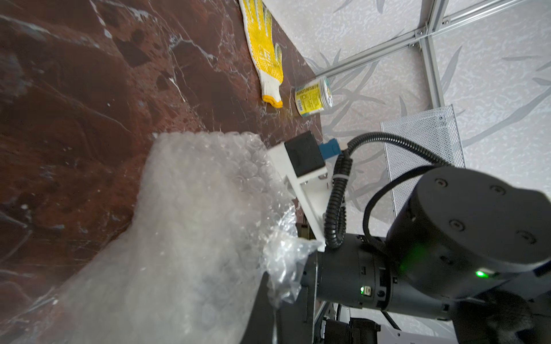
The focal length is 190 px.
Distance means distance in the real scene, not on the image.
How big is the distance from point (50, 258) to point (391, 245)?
0.237m

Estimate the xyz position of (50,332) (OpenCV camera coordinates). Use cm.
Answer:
(-14.4, 9.8, 12.4)

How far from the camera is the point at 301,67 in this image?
2.064 feet

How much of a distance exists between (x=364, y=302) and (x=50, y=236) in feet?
0.754

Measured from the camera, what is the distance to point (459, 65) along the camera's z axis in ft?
1.967

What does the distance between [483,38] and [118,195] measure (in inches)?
37.09

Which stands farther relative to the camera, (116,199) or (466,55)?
(466,55)

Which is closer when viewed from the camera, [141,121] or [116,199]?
[116,199]

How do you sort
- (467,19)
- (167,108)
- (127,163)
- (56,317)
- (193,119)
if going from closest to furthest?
1. (56,317)
2. (127,163)
3. (167,108)
4. (193,119)
5. (467,19)

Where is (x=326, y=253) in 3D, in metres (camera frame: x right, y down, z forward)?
(0.044, 0.065, 0.162)

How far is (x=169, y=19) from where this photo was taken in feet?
0.751

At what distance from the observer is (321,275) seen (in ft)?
0.513

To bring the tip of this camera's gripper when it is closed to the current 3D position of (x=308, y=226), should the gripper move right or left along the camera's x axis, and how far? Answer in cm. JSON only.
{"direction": "right", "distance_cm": 3.2}

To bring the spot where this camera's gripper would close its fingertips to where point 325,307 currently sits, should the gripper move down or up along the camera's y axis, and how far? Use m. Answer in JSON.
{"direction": "down", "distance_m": 0.290}

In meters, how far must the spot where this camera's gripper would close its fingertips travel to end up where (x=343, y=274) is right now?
0.085

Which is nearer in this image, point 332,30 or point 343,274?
point 343,274

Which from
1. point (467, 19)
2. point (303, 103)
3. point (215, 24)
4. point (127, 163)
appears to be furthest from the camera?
point (467, 19)

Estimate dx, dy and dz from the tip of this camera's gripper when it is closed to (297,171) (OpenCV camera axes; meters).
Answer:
(0.019, -0.050, 0.062)

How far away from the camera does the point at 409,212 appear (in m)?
0.121

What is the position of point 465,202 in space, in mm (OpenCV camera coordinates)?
(105, 16, 106)

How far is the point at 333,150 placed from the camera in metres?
0.163

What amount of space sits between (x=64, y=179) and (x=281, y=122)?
1.226 feet

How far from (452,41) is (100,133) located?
90.9cm

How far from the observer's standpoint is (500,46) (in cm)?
55.2

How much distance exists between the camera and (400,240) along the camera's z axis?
12.9 centimetres

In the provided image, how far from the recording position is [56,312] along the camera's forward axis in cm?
12.7

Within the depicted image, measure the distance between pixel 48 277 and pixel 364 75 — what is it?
893 millimetres
